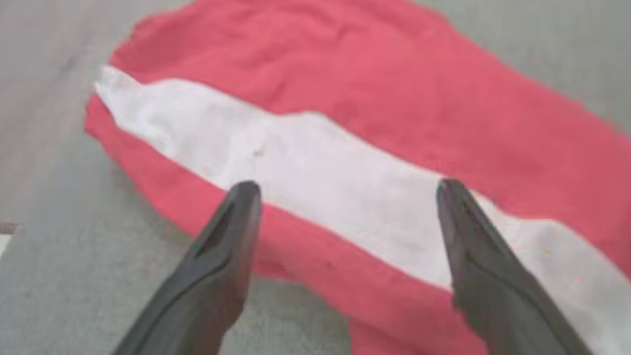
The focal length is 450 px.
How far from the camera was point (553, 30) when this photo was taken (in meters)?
0.232

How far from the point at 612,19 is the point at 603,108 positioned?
0.075m

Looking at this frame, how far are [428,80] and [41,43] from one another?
1136mm

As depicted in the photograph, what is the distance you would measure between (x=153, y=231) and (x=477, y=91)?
15.7 cm

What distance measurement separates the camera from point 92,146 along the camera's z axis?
10.25 inches

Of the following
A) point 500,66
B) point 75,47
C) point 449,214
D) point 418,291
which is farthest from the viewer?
point 75,47

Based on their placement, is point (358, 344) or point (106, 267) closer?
point (358, 344)

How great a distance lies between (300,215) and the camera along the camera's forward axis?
15.6 cm

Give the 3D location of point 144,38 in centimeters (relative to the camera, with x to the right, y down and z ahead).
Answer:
(-8.9, -7.3, 23.6)

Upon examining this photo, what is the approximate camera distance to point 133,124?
0.206 metres

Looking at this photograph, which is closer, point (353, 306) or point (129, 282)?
point (353, 306)

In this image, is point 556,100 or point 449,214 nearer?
point 449,214

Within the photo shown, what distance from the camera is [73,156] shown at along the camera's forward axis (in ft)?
0.853

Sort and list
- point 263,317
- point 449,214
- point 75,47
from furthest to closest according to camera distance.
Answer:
point 75,47, point 263,317, point 449,214

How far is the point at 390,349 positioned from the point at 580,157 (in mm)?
99

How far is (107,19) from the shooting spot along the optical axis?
3.484ft

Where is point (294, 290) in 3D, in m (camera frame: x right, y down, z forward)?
(-0.008, 0.043, 0.175)

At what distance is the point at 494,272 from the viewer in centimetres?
7.7

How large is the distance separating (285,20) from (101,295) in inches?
6.06

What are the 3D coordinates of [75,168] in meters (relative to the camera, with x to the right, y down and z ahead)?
(-0.132, -0.005, 0.254)

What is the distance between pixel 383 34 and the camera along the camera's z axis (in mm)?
205

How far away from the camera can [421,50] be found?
0.641 feet

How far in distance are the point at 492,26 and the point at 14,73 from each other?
1.074 metres
